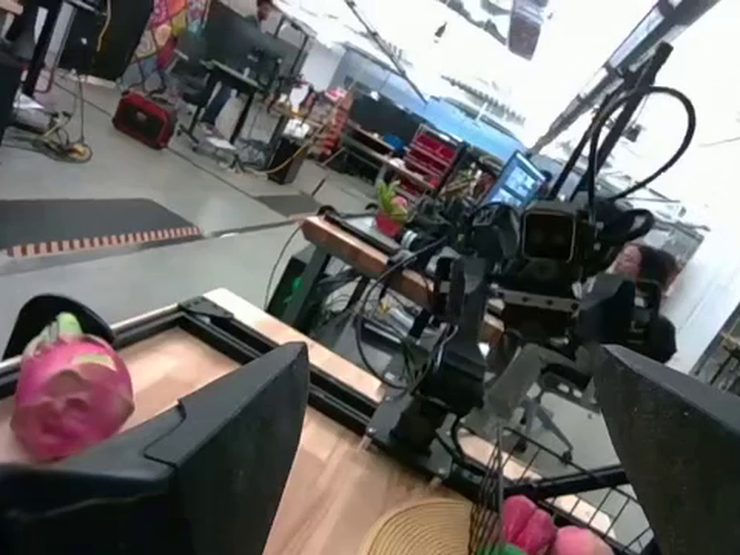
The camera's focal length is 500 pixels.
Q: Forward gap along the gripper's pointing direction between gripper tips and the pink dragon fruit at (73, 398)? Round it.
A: 24 cm.
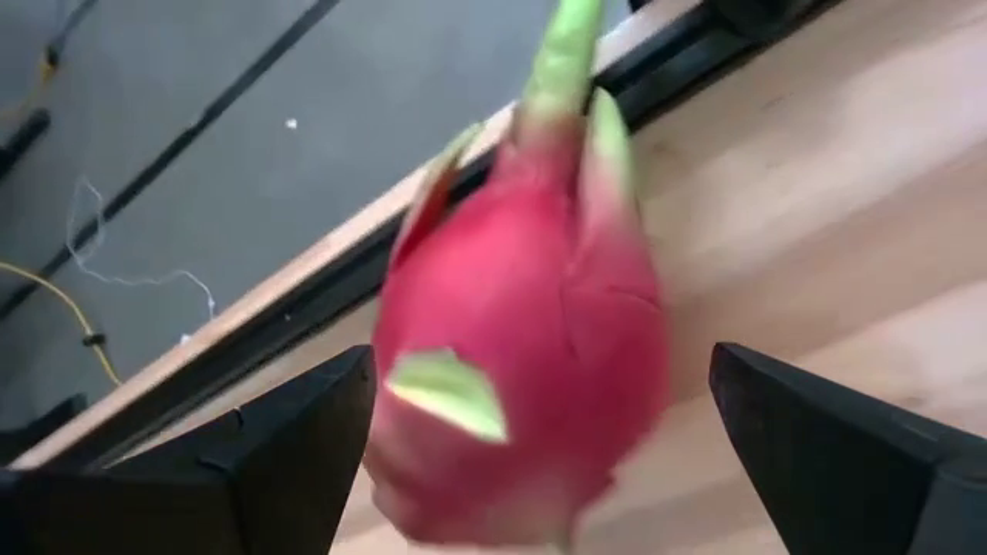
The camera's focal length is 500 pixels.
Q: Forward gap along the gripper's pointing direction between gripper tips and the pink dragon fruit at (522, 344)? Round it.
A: 1 cm.
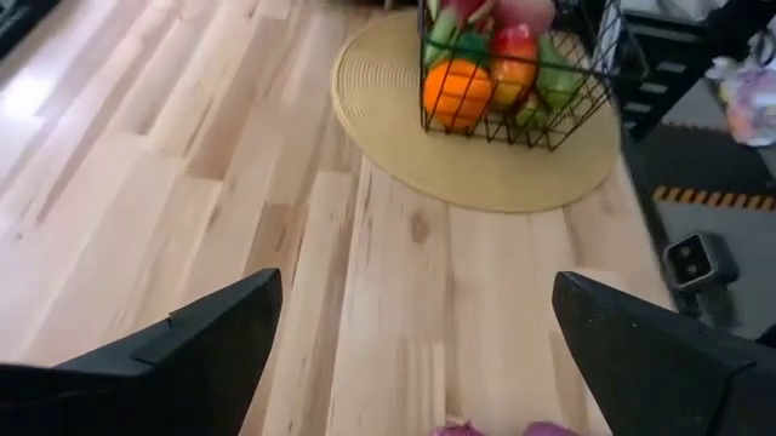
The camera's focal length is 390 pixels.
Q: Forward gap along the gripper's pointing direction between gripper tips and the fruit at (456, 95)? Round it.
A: 32 cm.
